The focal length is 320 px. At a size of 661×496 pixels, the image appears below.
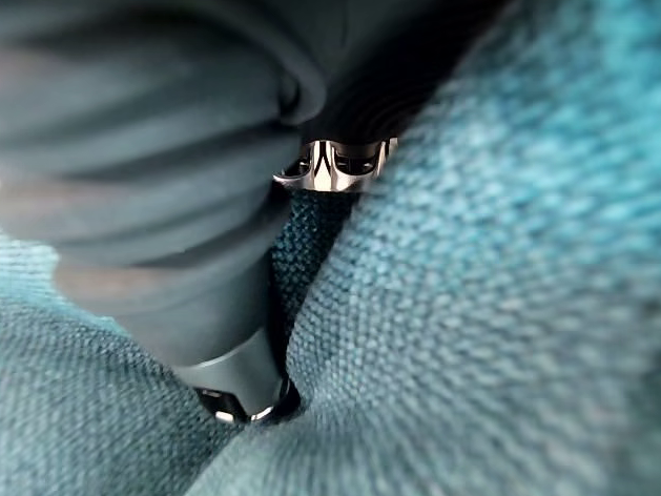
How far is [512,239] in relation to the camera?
4.3 centimetres

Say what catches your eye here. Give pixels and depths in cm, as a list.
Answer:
- fabric [468,311]: 4.7 cm

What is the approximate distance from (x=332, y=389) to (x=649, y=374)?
0.051 metres

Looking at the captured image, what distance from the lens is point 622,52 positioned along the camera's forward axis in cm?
3.5

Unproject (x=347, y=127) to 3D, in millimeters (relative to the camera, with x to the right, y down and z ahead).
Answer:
(4, -31, 84)

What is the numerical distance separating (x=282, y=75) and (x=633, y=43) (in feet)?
0.149

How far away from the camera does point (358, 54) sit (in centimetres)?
6.4

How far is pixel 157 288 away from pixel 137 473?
69mm

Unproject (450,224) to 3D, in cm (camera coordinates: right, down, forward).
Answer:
(1.8, -0.3, 4.7)

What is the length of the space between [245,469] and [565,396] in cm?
6.5

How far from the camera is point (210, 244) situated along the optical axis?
58 millimetres

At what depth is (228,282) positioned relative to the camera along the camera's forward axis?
0.206 feet

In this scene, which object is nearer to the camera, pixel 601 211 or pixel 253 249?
pixel 601 211

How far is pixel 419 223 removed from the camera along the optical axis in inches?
1.97

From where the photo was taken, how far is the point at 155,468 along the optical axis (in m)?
0.085

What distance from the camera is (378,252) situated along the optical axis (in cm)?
5.6

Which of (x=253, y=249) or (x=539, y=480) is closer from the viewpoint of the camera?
(x=539, y=480)

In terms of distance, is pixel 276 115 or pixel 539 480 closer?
pixel 539 480
